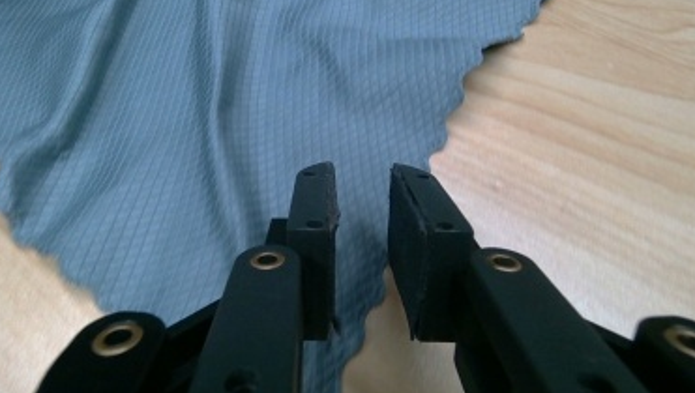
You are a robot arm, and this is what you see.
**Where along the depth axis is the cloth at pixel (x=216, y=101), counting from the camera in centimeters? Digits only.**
13.8

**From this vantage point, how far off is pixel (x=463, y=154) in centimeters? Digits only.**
13.2

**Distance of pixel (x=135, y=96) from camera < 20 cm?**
yep

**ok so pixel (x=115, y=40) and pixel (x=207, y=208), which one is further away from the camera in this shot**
pixel (x=115, y=40)

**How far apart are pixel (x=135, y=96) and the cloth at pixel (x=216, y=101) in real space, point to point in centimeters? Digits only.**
3.5

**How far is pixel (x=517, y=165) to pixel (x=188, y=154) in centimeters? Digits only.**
10.7

